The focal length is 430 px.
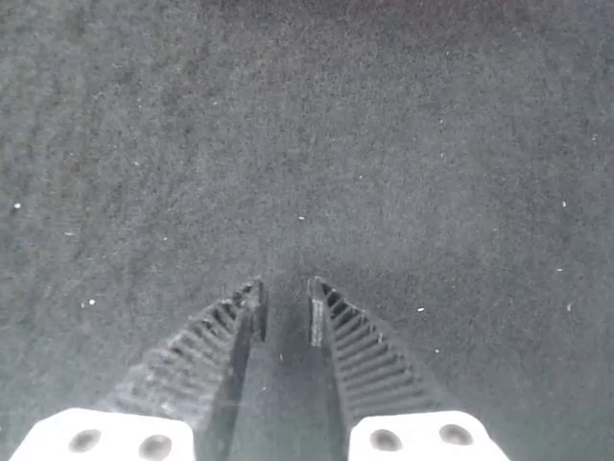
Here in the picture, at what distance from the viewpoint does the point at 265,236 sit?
0.163m

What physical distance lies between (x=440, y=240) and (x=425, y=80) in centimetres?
6.2

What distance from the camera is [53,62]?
0.163m

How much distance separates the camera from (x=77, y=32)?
0.163 metres

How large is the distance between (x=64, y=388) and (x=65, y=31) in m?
0.131

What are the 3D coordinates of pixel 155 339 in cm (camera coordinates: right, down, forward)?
(-5.3, 4.1, 16.0)

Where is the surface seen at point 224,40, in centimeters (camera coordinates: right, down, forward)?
(-2.9, -7.1, 16.6)

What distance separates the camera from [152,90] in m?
0.164

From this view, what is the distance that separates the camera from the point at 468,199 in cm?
16.7

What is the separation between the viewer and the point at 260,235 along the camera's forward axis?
163 millimetres

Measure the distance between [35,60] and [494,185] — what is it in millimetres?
180

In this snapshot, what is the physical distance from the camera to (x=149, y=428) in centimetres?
7.6

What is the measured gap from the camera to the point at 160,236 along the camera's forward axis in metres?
0.161

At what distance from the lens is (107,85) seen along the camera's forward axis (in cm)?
16.4

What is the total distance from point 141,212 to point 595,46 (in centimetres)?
18.8

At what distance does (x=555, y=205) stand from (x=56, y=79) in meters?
0.195

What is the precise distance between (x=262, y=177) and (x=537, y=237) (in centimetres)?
10.8

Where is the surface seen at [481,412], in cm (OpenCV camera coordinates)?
(6.7, 7.0, 16.4)
